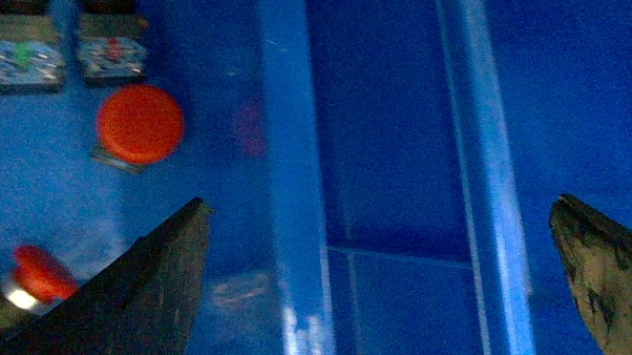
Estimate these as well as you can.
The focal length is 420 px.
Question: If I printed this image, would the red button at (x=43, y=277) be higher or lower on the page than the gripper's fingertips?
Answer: lower

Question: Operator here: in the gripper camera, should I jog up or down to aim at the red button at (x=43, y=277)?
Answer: down

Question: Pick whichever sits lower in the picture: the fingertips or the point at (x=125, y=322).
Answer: the point at (x=125, y=322)

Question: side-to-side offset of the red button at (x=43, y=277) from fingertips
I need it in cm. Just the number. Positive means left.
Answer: 15.8

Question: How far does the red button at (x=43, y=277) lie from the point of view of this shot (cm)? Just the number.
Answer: 21.3

